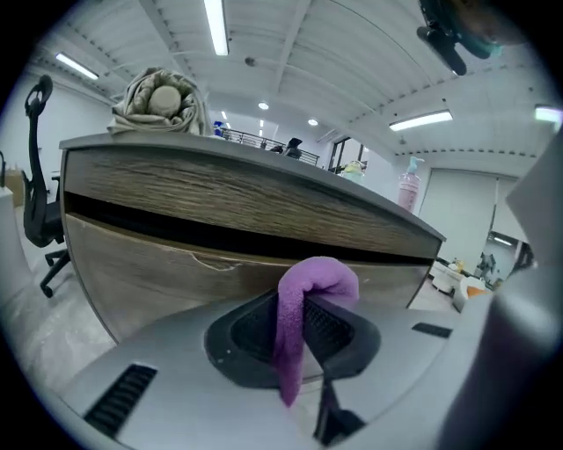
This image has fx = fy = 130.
Q1. Camera-to-pixel (x=379, y=216) range? In cm, please.
A1. I'd say 14.0 cm.

Q2. Pixel (x=383, y=163) closer than 200 cm to the lens?
A2. No.

Q3. Need depth of pixel (x=210, y=185) from the camera. In cm, please.
A3. Pixel (x=210, y=185) sits about 9.1 cm away.

Q4. Which lies at the greater depth: pixel (x=392, y=162) or pixel (x=200, y=193)?
A4. It would be pixel (x=392, y=162).

